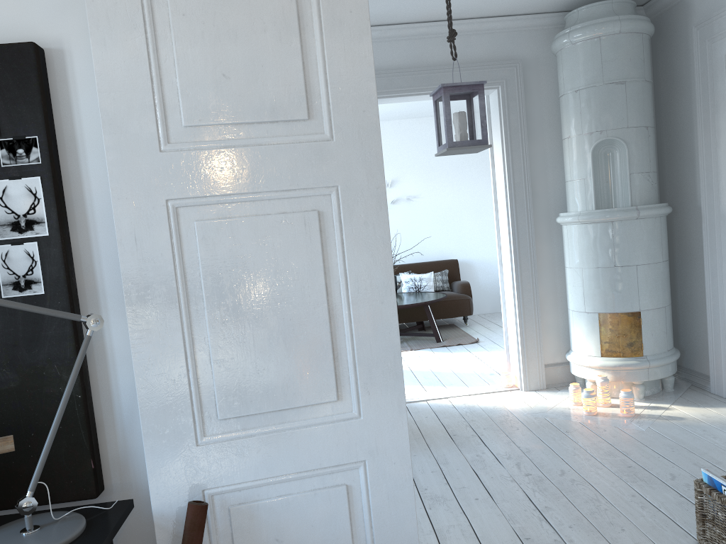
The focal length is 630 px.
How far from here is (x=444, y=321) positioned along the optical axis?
8.62 meters

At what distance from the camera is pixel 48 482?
1.62 m

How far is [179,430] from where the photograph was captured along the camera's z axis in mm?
1535

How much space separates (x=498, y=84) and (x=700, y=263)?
194 centimetres

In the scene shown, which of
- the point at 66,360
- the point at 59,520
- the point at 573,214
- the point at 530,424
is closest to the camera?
the point at 59,520

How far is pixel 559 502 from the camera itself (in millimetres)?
2962

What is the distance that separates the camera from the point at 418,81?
4620mm

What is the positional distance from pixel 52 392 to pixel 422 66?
380cm

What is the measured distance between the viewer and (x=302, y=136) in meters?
1.56

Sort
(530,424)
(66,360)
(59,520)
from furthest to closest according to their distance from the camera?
(530,424) → (66,360) → (59,520)

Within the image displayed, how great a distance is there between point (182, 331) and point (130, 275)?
179mm

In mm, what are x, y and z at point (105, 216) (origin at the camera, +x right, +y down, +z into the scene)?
(-670, -175, 1640)

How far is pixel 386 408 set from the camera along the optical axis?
1.65 metres

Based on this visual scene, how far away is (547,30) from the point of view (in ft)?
15.5

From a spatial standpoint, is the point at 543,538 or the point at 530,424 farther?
the point at 530,424

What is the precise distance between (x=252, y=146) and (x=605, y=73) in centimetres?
346

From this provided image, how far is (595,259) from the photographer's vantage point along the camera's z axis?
4.34 metres

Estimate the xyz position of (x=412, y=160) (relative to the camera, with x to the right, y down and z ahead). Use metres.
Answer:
(0.68, -1.70, 8.68)

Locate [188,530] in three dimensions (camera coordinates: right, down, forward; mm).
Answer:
(-412, 581, 1481)

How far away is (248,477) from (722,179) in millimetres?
3771

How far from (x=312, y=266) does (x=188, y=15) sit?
662mm

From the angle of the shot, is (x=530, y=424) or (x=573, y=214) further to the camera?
(x=573, y=214)
